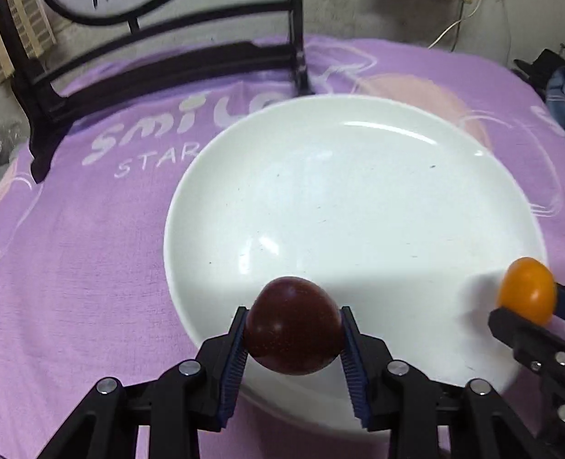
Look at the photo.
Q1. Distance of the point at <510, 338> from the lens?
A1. around 3.7 in

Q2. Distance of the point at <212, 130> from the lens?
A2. around 9.7 in

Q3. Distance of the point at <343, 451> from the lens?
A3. around 4.3 in

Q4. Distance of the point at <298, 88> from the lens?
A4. around 10.1 in

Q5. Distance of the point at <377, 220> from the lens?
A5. around 7.4 in

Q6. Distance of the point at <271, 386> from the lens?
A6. around 4.4 in

